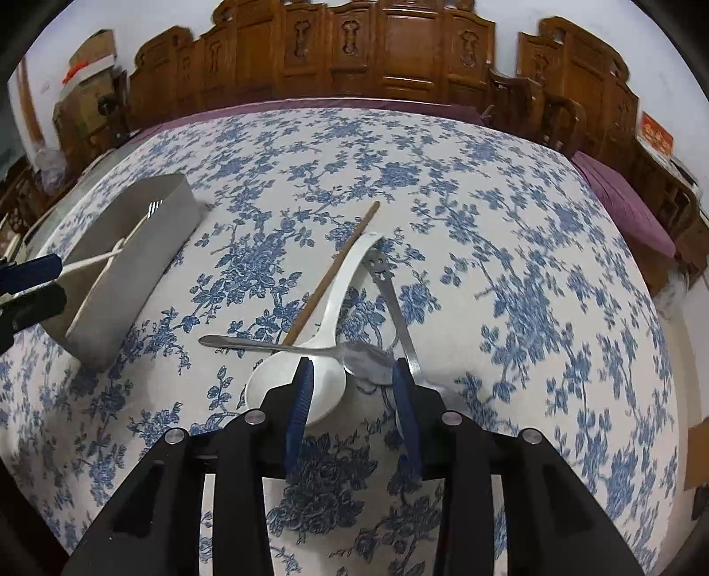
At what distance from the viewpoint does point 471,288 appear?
19.8 centimetres

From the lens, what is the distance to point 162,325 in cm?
18.2

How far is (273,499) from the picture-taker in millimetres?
118

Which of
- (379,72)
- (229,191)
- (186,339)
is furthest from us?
(379,72)

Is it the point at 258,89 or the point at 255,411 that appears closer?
the point at 255,411

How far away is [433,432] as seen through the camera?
7.3 cm

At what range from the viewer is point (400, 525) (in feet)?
0.36

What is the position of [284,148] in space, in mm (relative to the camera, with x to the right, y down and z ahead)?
(-100, -221, 349)

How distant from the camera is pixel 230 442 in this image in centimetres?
6.3

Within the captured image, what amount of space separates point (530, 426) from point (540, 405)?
18mm

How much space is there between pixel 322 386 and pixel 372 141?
0.35 m

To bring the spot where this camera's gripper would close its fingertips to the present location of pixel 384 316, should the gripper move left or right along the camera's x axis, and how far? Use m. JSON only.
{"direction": "right", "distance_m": 0.021}

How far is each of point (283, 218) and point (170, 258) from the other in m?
0.12

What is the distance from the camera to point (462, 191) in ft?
0.90

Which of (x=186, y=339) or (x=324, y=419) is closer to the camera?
(x=324, y=419)

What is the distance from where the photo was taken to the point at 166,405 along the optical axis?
0.478 feet

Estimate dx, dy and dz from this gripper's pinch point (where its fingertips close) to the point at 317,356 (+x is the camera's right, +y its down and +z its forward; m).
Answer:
(-0.022, -0.002, 0.032)

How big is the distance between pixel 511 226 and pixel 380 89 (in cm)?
100.4

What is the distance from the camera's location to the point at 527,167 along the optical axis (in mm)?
335

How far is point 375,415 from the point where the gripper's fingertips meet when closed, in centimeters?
3.8

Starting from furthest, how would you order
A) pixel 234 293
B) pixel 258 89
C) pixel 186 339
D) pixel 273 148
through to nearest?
1. pixel 258 89
2. pixel 273 148
3. pixel 234 293
4. pixel 186 339

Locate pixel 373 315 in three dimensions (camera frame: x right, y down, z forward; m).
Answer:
(0.014, 0.011, 0.186)

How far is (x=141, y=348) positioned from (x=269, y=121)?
47.5 cm

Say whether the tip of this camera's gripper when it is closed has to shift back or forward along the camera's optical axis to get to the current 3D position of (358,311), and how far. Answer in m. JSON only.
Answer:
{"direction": "forward", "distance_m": 0.059}

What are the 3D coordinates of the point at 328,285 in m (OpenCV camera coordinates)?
(-0.018, -0.010, 0.201)

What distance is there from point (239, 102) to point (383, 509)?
4.902 ft

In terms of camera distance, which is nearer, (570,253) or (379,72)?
(570,253)
